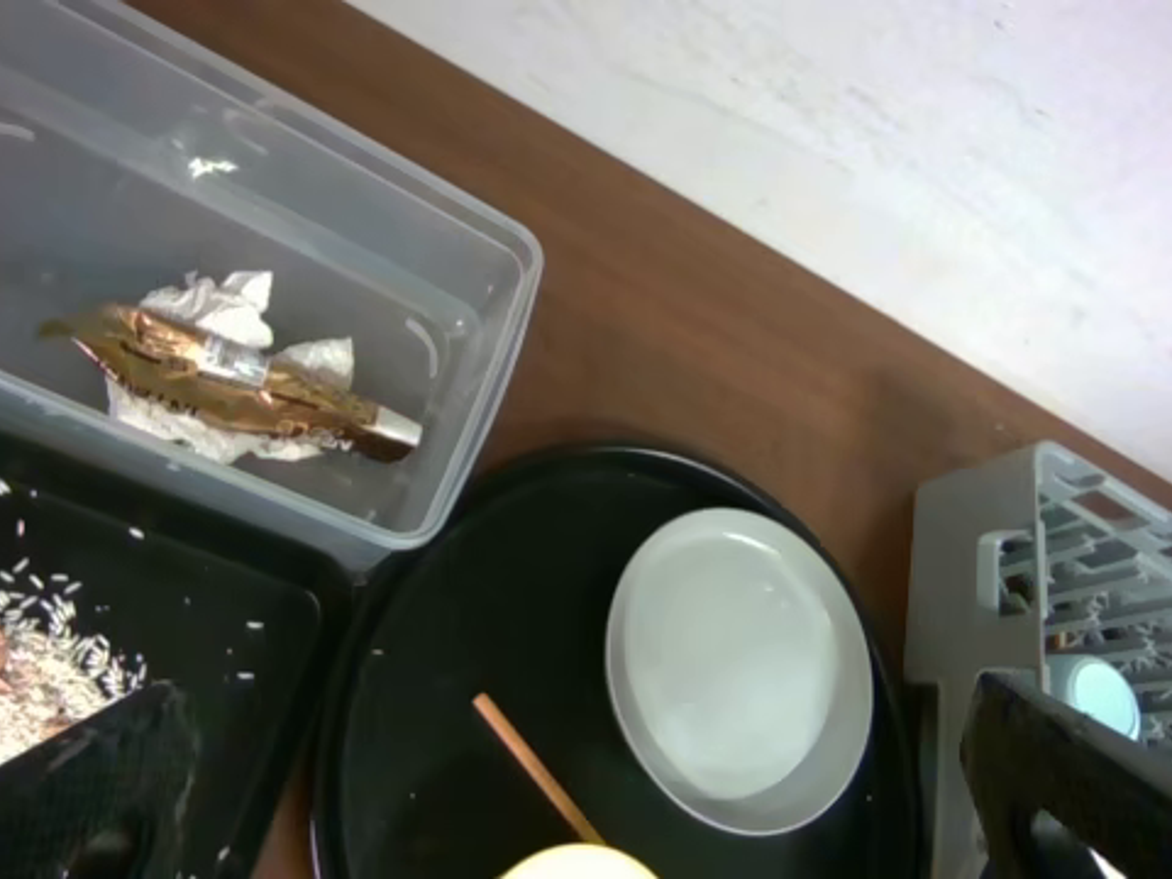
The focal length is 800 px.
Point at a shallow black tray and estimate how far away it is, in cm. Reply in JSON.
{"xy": [479, 621], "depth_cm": 43.6}
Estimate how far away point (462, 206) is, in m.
0.403
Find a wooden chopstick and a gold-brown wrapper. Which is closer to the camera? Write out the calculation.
Wooden chopstick: at (491, 711), depth ≈ 41.9 cm
Gold-brown wrapper: at (177, 365), depth ≈ 36.4 cm
Compare the depths: 36.4 < 41.9
Closer to the camera: gold-brown wrapper
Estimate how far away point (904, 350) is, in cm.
68.0
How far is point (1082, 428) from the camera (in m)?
0.749
